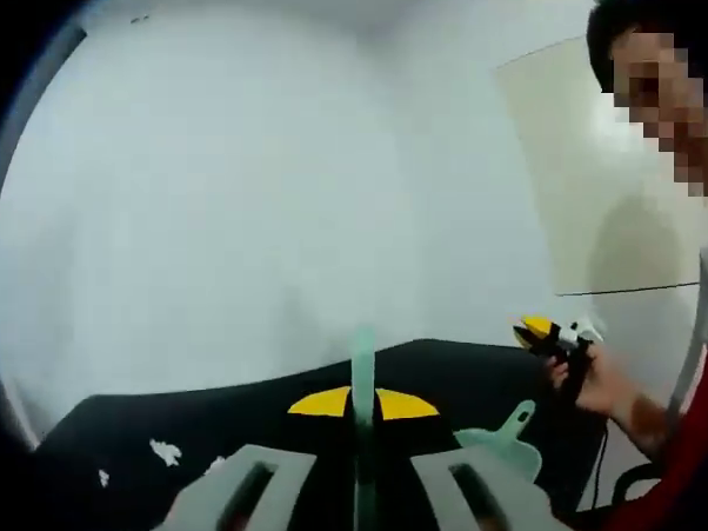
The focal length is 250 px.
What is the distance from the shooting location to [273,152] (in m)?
0.71

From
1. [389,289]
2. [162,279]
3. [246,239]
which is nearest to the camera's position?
[162,279]

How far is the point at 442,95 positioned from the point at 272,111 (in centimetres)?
65.9

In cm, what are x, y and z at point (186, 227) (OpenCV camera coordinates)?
(-45.1, -10.5, 55.4)

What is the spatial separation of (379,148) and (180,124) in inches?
29.84

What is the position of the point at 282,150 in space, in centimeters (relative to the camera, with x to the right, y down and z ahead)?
(-23.2, -37.4, 72.4)

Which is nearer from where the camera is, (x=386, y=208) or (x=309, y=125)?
(x=309, y=125)

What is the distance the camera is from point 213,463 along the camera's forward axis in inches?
9.05

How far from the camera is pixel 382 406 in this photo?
0.09 metres

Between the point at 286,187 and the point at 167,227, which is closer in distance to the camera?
the point at 167,227

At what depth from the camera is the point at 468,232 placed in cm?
77.1

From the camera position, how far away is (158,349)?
0.47 m

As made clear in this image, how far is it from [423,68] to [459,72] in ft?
0.73

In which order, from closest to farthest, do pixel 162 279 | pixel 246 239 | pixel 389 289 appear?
pixel 162 279 → pixel 246 239 → pixel 389 289

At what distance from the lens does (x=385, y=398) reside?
97 millimetres

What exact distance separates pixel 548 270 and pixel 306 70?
1.14m

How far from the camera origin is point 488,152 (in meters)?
0.67

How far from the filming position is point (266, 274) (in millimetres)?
665

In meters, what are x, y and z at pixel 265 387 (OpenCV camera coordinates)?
(-0.232, 0.312, 0.557)

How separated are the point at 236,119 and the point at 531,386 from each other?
105.9cm

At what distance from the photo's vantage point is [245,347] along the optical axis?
606 mm

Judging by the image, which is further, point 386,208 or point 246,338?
point 386,208

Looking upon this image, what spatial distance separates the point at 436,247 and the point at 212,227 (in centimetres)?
76.2
